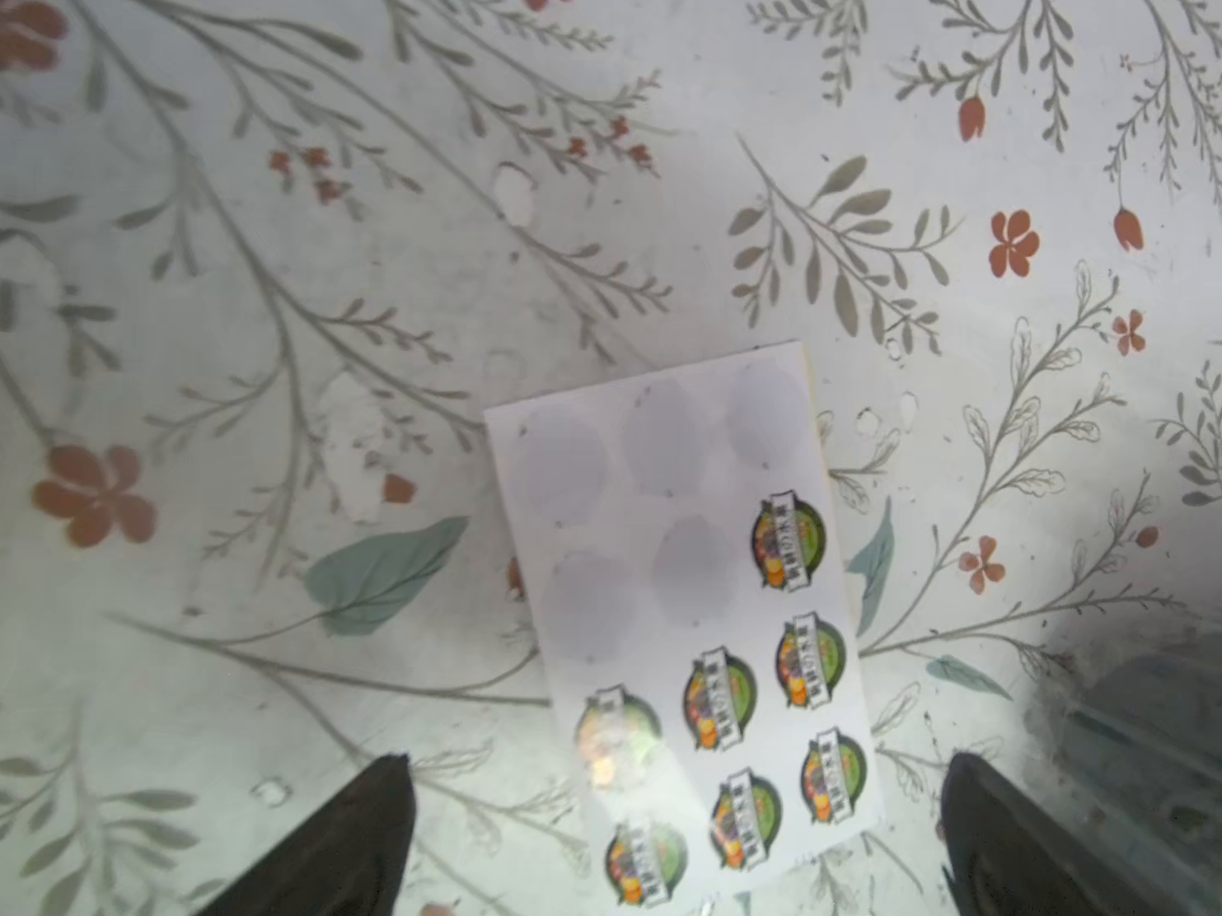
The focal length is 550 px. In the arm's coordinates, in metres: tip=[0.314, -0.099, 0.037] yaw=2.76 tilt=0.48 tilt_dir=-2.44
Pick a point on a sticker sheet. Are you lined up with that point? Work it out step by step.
Sticker sheet: at (673, 579)
Where the gripper would land: (657, 698)
Offset right in the image ≈ 0.003 m
Offset up in the image ≈ 0.026 m
Image right, in the arm's axes = (cos(yaw), sin(yaw)) = (cos(2.76), sin(2.76)) = (-0.928, 0.372)
Image up, in the arm's axes = (-sin(yaw), cos(yaw)) = (-0.372, -0.928)
Move = offset right × image right + offset up × image up = 0.003 × (-0.928, 0.372) + 0.026 × (-0.372, -0.928) = (-0.012, -0.023) m
Target = tip + move = (0.314, -0.099) + (-0.012, -0.023) = (0.302, -0.122) m
Distance to move = √((-0.012)² + (-0.023)²) = 0.026 m
Lined up (within 0.02 m)? 0.026 ≥ 0.02, so no
